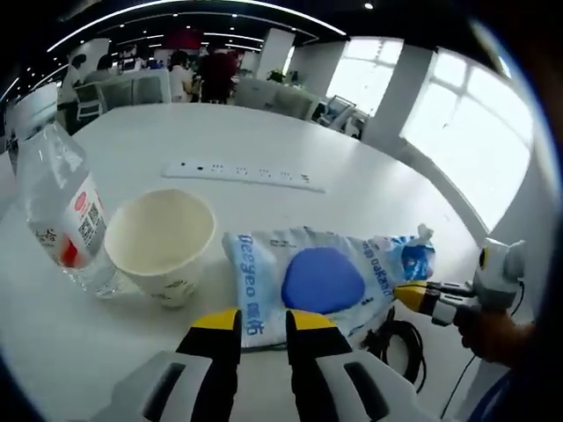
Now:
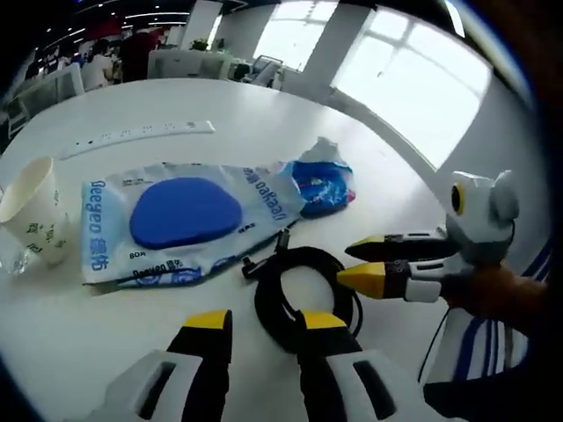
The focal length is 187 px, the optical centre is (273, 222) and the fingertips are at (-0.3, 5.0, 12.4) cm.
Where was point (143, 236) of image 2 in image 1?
[297, 304]
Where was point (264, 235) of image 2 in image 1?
[379, 309]
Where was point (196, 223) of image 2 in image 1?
[334, 294]
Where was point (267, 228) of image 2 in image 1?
[381, 303]
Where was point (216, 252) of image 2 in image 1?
[349, 322]
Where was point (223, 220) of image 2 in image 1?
[354, 293]
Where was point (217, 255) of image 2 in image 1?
[349, 325]
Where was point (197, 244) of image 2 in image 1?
[334, 313]
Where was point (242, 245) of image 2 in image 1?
[365, 317]
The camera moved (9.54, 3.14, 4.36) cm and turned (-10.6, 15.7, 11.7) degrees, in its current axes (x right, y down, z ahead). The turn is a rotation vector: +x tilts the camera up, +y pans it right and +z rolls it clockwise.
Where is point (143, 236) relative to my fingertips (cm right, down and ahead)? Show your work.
In image 1: (297, 304)
Lens distortion: too large to triangulate
Depth ≈ 13.1 cm
Right of the camera ≈ -11.1 cm
Down from the camera ≈ 1.3 cm
From the fingertips = (right, down, depth) − fingertips = (-11.1, 1.3, 13.1) − (-0.3, 5.0, 12.4) = (-10.8, -3.7, 0.7) cm
Between the fingers? no
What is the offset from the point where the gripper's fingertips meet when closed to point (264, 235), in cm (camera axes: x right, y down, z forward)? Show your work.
In image 1: (379, 309)
Lens distortion: too large to triangulate
Depth ≈ 18.4 cm
Right of the camera = (x − centre x) × depth / focal length = (264 − 273) × 18.4 / 187 = -0.9 cm
Down from the camera = (y − centre y) × depth / focal length = (235 − 222) × 18.4 / 187 = 1.3 cm
From the fingertips = (right, down, depth) − fingertips = (-0.9, 1.3, 18.4) − (-0.3, 5.0, 12.4) = (-0.6, -3.7, 6.0) cm
Between the fingers? no
